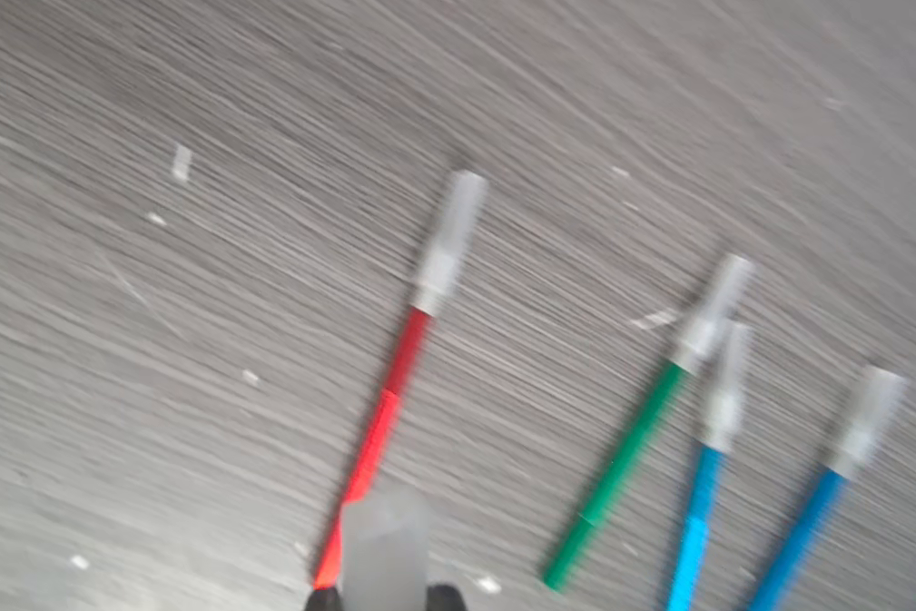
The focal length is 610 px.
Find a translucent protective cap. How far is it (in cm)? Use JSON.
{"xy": [444, 255], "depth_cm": 20.8}
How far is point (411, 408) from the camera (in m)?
0.215
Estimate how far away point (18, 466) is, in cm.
18.1
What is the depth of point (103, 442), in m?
0.187
